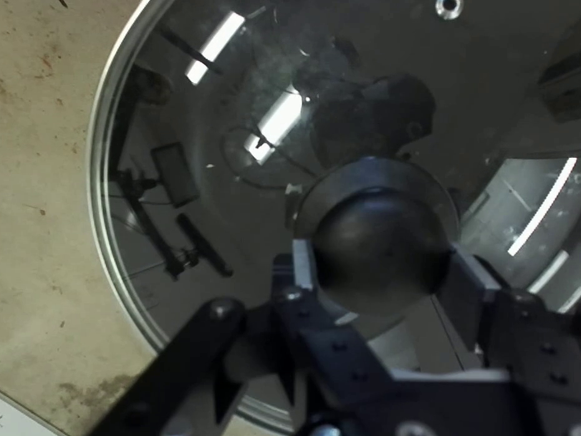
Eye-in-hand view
**Seen from the camera, which is farther off, the spot at [0, 375] or the spot at [312, 316]?**
spot at [0, 375]

**depth of the spot at [566, 353]
[m] Number only.**
0.095

**Guess how far the spot at [220, 349] is from the lens. [m] Number only.**
0.101

**What's farther from the viewpoint: the spot at [239, 388] or the spot at [36, 30]?**
spot at [36, 30]

**How far back from the lens is the spot at [462, 389] in m? Number only.**
0.094

